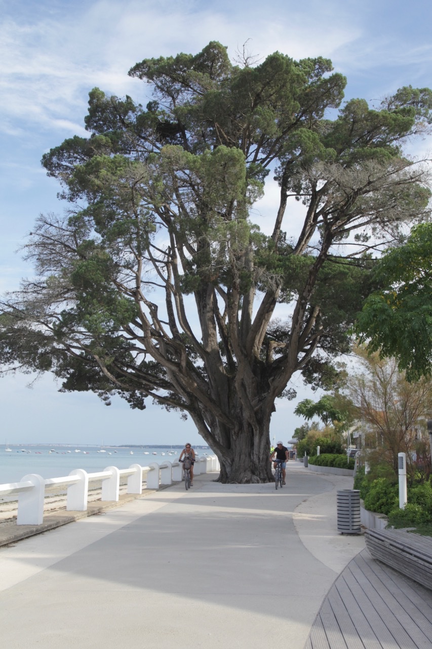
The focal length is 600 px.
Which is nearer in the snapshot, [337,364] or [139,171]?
[139,171]

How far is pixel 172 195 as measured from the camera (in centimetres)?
1898

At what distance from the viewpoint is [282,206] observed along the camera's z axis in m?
22.4

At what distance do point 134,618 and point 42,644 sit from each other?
85 cm

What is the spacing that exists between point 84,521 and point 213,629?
7057mm

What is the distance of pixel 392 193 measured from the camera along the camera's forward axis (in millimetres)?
15312

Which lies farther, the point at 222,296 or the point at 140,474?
the point at 222,296

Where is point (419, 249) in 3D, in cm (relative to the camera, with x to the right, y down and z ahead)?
(293, -107, 859)

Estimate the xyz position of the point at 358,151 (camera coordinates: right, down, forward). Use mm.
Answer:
(4253, -5135, 17781)

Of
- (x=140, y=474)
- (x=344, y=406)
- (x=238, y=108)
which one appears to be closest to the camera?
(x=344, y=406)

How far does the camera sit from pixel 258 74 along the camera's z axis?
18.3 metres

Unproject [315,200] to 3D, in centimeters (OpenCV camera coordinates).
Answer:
(295, -369, 1773)

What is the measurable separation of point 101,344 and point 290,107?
9.72 metres

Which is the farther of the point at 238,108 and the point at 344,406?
the point at 238,108

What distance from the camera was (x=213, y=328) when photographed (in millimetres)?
22922

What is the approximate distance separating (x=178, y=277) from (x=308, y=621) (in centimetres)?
1447

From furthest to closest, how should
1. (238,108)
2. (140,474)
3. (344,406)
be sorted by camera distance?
(238,108) > (140,474) > (344,406)

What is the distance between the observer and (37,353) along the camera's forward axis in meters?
21.3

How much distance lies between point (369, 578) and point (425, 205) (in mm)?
12359

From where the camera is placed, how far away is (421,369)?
8594mm

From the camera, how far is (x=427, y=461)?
11.4 meters

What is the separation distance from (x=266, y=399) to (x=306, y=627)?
16.0 meters

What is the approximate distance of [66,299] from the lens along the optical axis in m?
20.1
